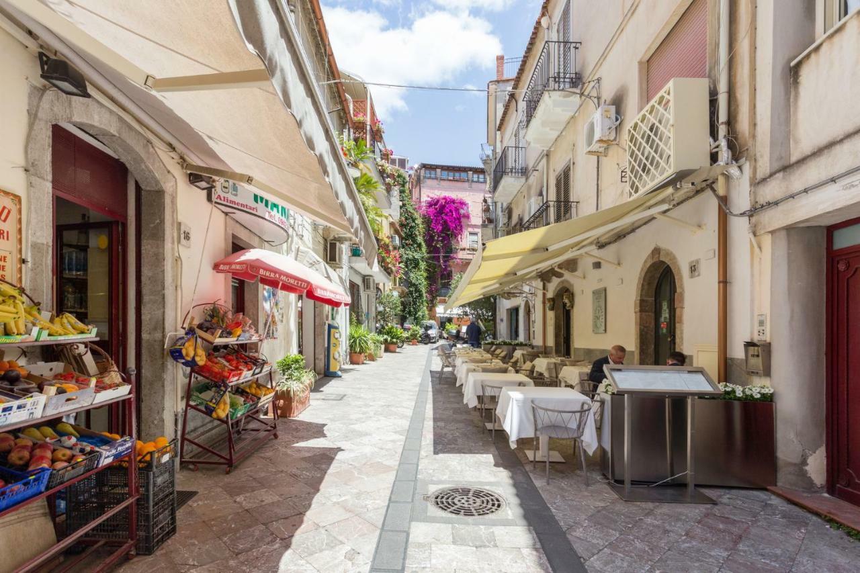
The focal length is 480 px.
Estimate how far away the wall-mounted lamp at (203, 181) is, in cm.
562.1
